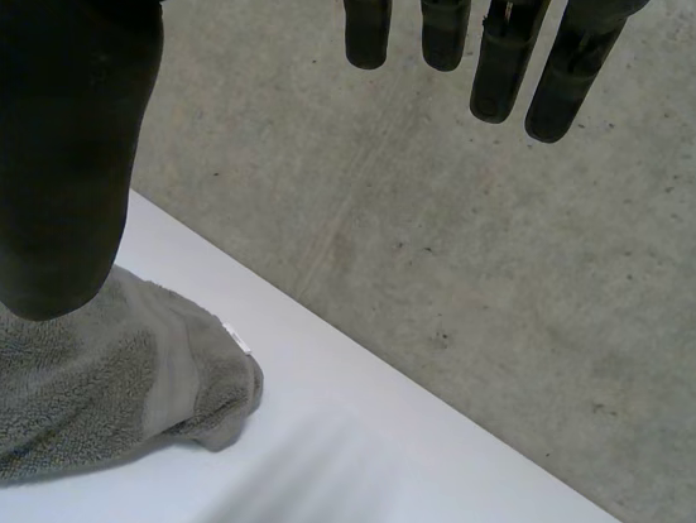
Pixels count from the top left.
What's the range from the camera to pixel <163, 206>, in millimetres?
813
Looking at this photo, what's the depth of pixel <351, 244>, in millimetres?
704
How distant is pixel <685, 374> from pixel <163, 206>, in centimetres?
76.5
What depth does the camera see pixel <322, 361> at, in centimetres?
61.5
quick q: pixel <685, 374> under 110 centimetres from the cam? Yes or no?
Yes.
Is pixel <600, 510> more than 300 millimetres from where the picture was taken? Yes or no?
Yes.
